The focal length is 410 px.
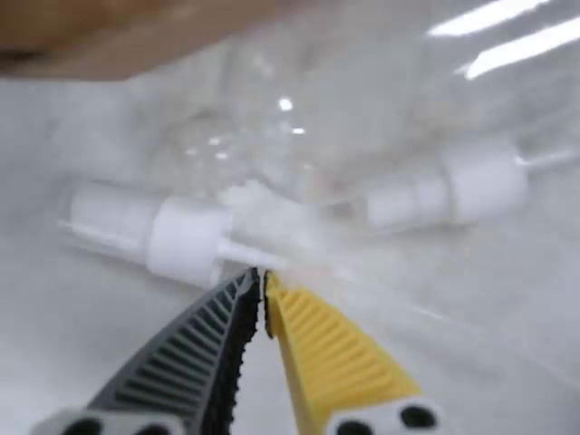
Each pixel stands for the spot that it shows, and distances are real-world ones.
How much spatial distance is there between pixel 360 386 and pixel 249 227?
2.26 inches

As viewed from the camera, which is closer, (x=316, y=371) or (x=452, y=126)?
(x=316, y=371)

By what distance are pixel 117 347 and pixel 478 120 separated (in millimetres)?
133

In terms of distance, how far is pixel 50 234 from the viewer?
12.3cm

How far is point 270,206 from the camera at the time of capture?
12.3cm

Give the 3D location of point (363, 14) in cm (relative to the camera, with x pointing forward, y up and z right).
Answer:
(11.2, 5.6, 2.0)

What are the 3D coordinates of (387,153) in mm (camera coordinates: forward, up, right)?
(121, 19, 29)

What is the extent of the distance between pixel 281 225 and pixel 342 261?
0.074 ft

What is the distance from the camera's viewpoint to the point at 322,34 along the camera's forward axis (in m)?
0.113

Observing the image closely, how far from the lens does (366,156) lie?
0.121 meters

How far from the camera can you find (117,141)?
117mm

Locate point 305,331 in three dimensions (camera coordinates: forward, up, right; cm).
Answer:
(10.3, -2.8, 0.4)

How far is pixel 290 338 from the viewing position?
0.332ft

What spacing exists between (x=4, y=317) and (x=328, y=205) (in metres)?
0.108

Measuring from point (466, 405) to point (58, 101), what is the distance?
6.43 inches

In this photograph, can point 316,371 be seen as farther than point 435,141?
No

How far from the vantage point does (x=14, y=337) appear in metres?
0.131

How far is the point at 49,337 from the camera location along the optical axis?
0.430 ft

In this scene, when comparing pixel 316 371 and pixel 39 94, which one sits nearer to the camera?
pixel 316 371

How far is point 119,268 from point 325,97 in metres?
0.081

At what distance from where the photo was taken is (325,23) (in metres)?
0.112
